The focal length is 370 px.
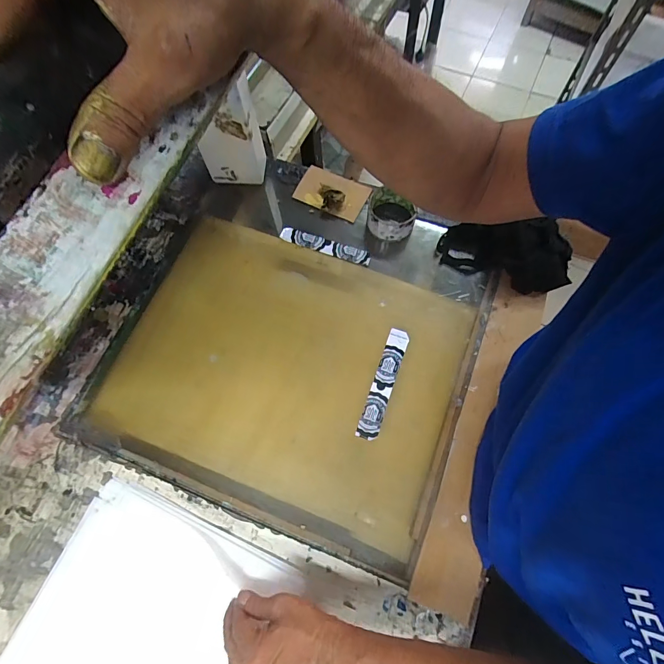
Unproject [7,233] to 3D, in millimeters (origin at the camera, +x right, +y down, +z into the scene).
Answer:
(-127, -38, 144)

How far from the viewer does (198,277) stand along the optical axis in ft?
2.09

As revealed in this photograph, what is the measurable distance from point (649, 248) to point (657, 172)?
47 millimetres

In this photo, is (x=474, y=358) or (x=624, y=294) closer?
(x=624, y=294)

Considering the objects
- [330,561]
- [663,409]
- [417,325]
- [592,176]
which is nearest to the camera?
[663,409]

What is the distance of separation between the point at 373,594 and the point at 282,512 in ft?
0.50

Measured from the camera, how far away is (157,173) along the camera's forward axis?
176 millimetres

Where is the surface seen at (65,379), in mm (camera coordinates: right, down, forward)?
(-401, 72, 557)

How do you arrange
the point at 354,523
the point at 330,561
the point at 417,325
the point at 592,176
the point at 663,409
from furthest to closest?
the point at 417,325
the point at 354,523
the point at 330,561
the point at 592,176
the point at 663,409

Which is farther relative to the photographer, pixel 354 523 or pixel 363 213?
pixel 363 213

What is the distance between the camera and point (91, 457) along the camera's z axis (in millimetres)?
519

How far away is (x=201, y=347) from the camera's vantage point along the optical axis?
58.6cm

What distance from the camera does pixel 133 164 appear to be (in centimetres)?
17.0

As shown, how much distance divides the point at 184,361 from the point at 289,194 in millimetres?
340

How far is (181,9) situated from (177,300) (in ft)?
1.69

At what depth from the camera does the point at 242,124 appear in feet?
1.80

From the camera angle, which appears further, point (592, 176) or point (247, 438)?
point (247, 438)

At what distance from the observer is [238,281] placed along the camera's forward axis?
2.098 feet

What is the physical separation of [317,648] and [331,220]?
0.58m

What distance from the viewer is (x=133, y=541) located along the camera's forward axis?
0.47 m

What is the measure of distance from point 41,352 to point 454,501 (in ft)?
1.61

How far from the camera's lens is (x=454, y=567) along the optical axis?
467mm

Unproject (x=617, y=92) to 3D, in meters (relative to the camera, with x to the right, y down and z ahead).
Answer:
(0.188, -0.157, 0.243)
